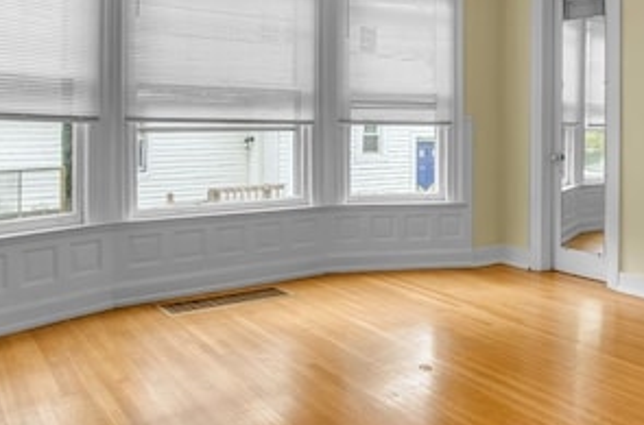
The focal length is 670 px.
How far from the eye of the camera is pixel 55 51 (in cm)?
427

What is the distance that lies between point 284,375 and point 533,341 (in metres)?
1.44

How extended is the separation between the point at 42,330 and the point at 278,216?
182cm

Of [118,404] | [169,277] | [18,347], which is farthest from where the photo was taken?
[169,277]

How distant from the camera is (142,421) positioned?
3074mm

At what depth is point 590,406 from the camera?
2.98m

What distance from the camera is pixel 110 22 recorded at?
456 cm

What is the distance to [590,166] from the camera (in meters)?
5.60

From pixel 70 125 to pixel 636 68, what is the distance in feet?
12.9

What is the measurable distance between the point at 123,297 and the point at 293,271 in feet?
4.27

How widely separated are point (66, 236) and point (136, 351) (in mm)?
1031

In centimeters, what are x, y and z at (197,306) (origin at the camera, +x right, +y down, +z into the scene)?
(-81, 61, 484)

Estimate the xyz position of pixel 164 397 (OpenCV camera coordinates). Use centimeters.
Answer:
(-68, 82, 331)

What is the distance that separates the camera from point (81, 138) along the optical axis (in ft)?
15.1

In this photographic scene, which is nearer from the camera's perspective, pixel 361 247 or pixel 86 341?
pixel 86 341

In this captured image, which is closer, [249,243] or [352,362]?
[352,362]

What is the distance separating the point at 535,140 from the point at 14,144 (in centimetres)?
388

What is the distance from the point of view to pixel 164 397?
3314mm

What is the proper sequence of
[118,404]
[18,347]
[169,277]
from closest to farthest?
[118,404]
[18,347]
[169,277]

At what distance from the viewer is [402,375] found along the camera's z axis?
11.3 ft

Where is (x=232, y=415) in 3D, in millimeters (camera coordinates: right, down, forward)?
(-355, 844, 3087)

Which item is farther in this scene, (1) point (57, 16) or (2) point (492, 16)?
(2) point (492, 16)

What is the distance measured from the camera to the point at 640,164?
4.65 metres
